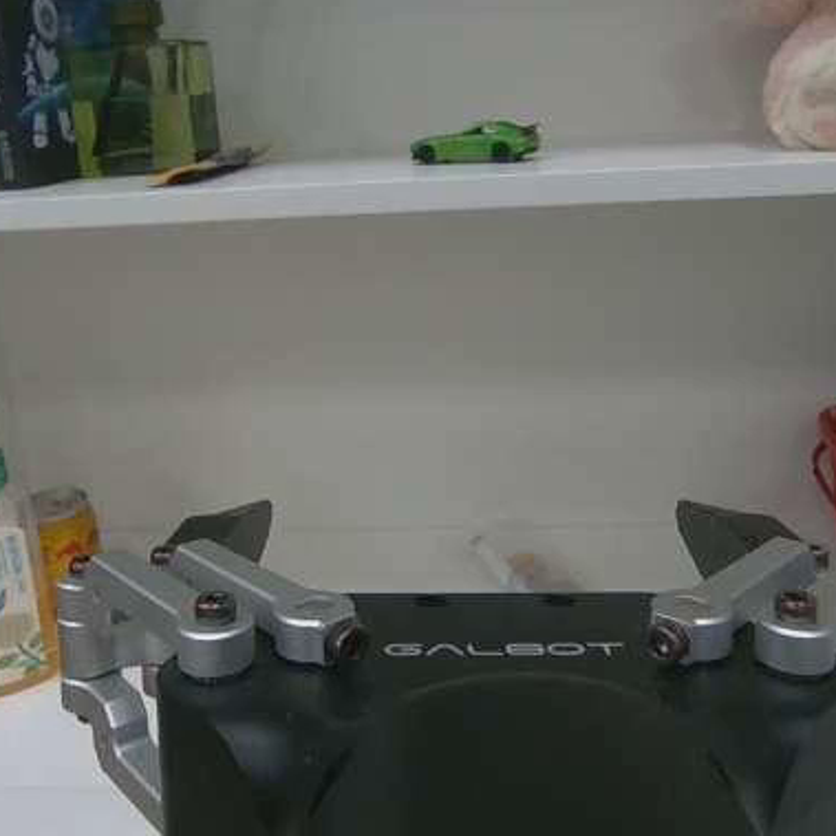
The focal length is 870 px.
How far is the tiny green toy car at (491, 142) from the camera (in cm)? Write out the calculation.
Physical size ≈ 7.8 cm
Edge pixels: (415, 144), (538, 141)
Size in pixels = √((538 − 415)² + (144 − 141)²) = 123 px
Distance from the camera = focal length × physical size ÷ size in pixels = 870 × 7.8 ÷ 123 = 55.2 cm
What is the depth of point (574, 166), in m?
0.498
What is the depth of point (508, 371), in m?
0.752
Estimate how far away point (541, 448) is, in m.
0.768
